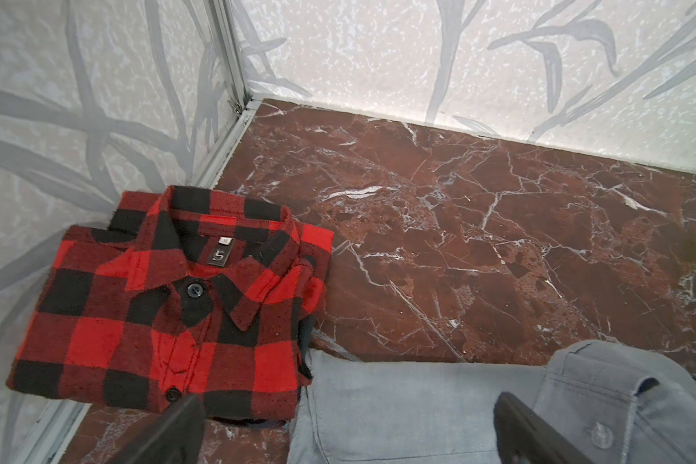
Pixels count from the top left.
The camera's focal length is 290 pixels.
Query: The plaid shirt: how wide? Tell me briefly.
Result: Roughly 23.1 cm.
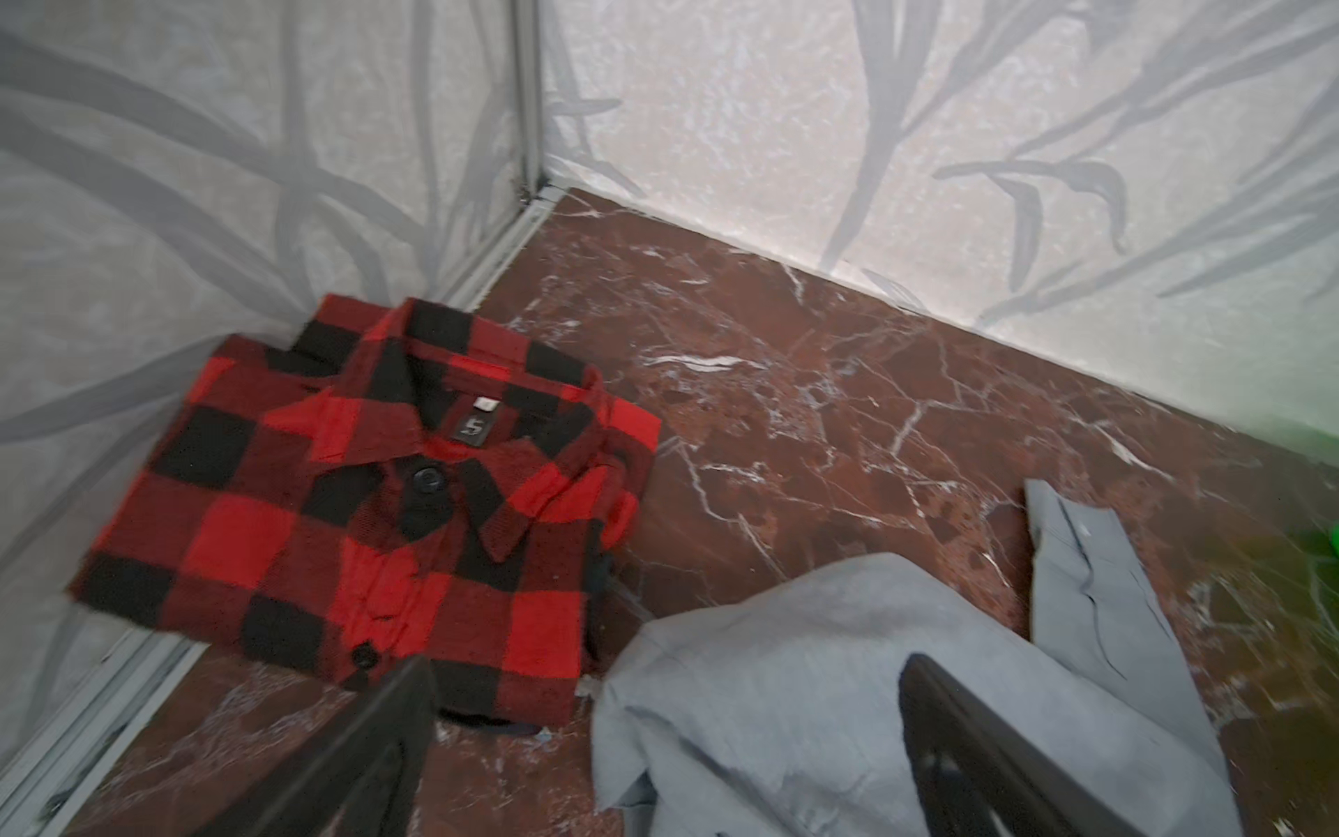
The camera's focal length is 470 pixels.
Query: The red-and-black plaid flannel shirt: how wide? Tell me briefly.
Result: Roughly 22.9 cm.
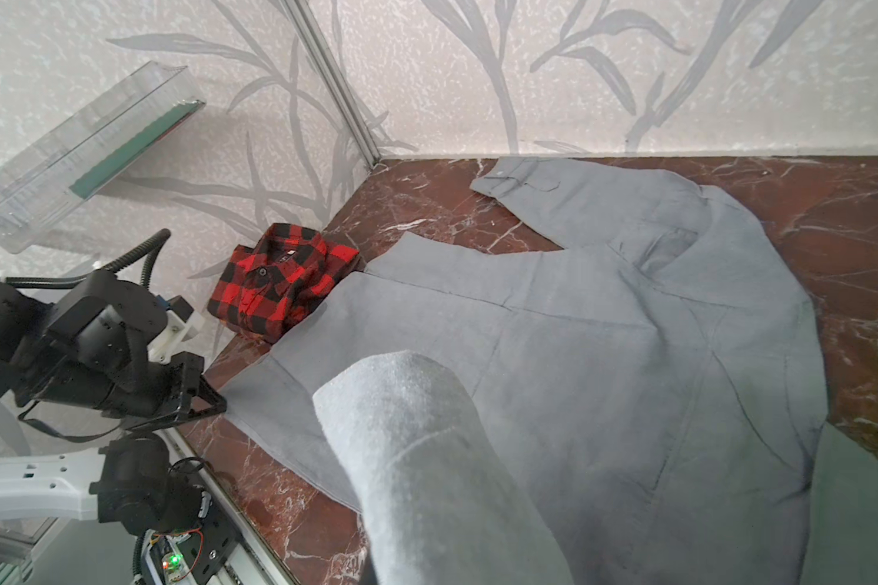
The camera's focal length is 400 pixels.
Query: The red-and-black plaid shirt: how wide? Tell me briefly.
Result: Roughly 22.1 cm.
